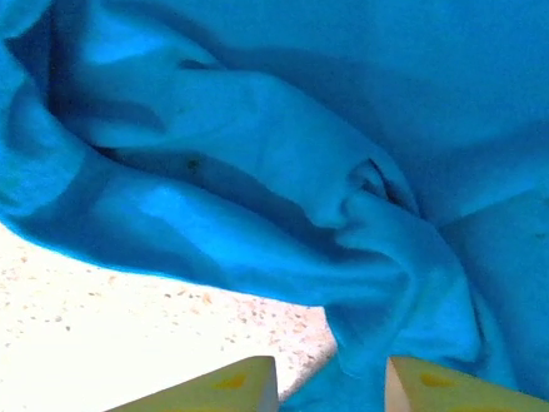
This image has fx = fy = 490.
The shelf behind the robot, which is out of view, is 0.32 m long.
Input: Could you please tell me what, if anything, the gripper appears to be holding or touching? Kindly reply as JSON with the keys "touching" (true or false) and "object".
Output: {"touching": true, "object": "blue fabric"}
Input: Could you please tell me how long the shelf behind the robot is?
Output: The shelf behind the robot is 0.32 m long.
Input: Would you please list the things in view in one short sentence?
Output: A crumpled blue cloth, a pale speckled surface and two gripper fingertips are in view.
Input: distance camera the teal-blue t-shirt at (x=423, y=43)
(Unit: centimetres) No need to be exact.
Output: 18
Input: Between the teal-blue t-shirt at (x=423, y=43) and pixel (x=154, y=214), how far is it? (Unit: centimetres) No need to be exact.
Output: 12
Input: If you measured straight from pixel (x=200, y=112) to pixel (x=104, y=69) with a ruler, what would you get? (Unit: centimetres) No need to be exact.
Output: 4
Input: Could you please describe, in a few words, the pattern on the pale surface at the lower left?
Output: Small reddish-brown speckles
